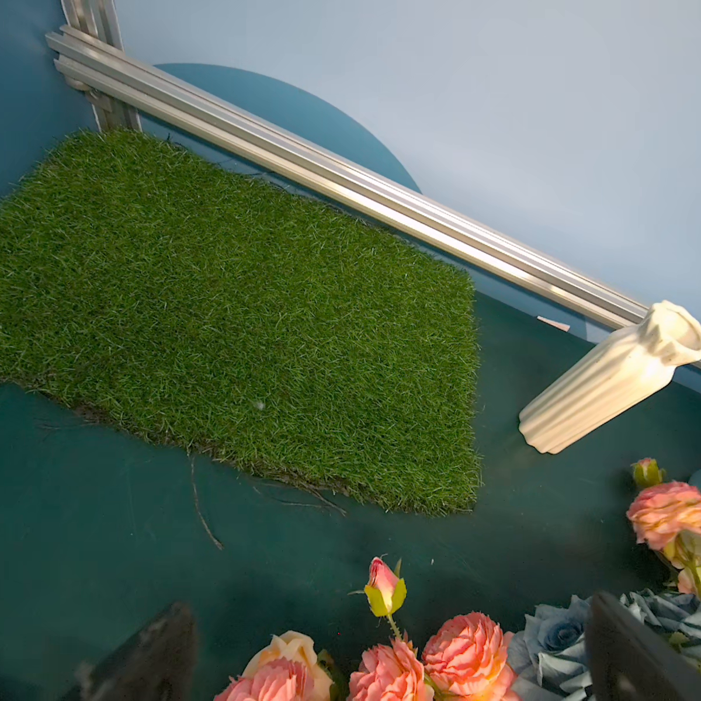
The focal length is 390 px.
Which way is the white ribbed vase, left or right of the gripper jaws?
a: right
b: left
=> a
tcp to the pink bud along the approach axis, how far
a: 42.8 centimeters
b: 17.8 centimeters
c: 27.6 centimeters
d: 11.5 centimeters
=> d
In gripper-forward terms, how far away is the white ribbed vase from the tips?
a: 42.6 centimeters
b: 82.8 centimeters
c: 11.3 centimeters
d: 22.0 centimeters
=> d
